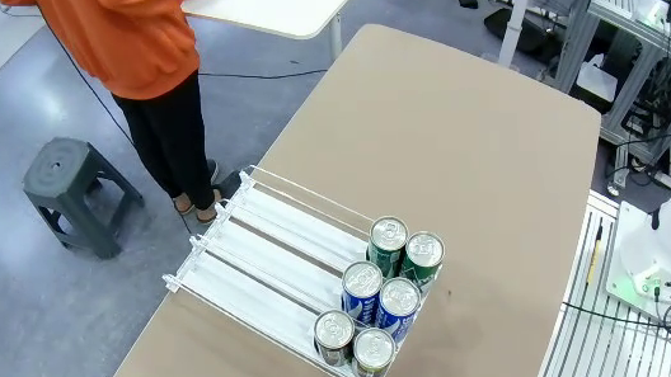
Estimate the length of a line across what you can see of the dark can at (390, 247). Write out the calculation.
Actual size ≈ 4.7 cm
Endpoints: (368, 244), (403, 249)
Apparent size = √((403 − 368)² + (249 − 244)²) = 35 px
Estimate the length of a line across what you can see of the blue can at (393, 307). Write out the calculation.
Actual size ≈ 4.9 cm
Endpoints: (379, 302), (414, 316)
Apparent size = √((414 − 379)² + (316 − 302)²) = 38 px
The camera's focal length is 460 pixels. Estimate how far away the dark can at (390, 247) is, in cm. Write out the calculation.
Distance from the camera = focal length × actual size ÷ apparent size = 460 × 4.7 ÷ 35 = 61.8 cm
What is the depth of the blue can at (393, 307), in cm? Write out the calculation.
Distance from the camera = focal length × actual size ÷ apparent size = 460 × 4.9 ÷ 38 = 59.3 cm
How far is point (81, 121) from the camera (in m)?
2.192
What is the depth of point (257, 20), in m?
1.049
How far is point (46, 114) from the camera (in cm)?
225.3
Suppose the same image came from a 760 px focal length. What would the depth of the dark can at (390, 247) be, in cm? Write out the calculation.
Distance from the camera = focal length × actual size ÷ apparent size = 760 × 4.7 ÷ 35 = 102.1 cm
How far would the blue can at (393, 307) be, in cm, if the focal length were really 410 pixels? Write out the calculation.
Distance from the camera = focal length × actual size ÷ apparent size = 410 × 4.9 ÷ 38 = 52.9 cm
